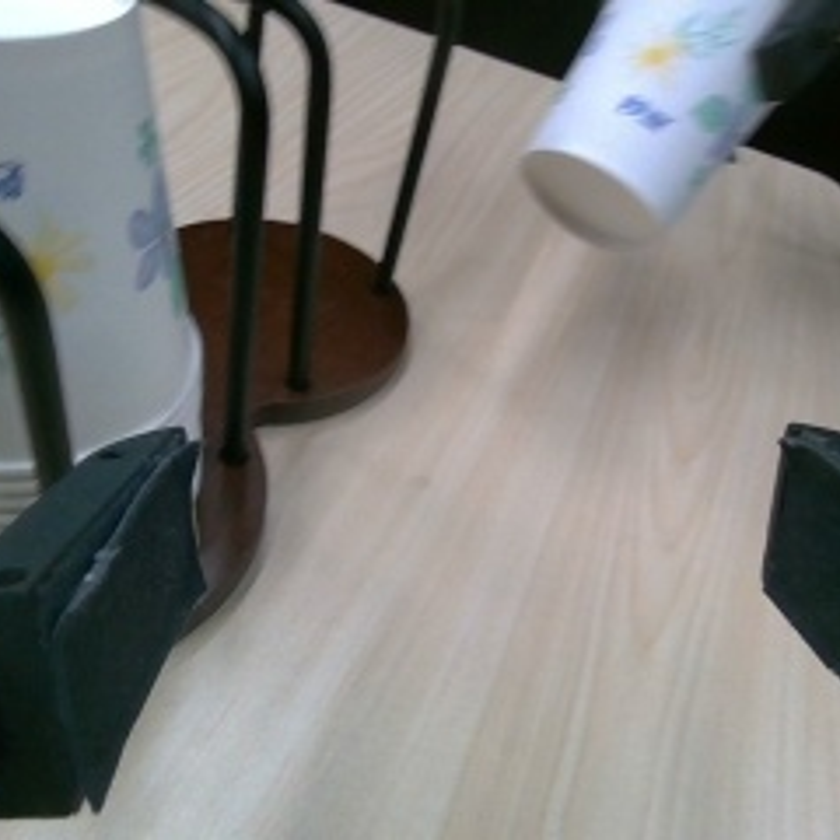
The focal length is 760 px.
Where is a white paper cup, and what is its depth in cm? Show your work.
Position in the image: (659, 106)
Endpoints: (575, 62), (732, 147)
Size in pixels = √((732 − 575)² + (147 − 62)²) = 179 px
Real size ≈ 5.6 cm
Distance = focal length × real size ÷ size in pixels = 760 × 5.6 ÷ 179 = 23.8 cm
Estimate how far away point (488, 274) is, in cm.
33.6
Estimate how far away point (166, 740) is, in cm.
17.4
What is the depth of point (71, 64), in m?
0.113
